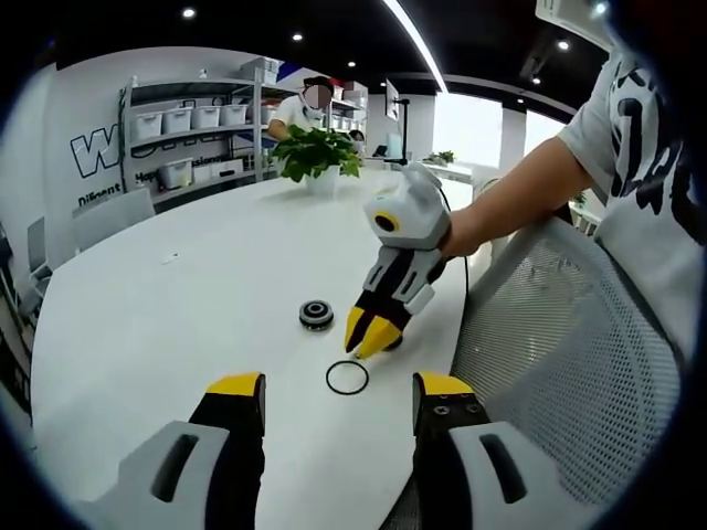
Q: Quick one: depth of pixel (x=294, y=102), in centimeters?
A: Roughly 139.1 cm.
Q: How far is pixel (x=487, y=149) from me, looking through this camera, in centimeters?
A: 412.0 cm, roughly.
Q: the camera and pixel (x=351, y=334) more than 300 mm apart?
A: No.
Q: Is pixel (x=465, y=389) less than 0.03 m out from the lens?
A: No.
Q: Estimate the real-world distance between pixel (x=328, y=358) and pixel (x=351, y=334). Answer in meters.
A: I get 0.043 m.
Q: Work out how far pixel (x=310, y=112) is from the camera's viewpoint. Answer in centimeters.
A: About 144.5 cm from the camera.
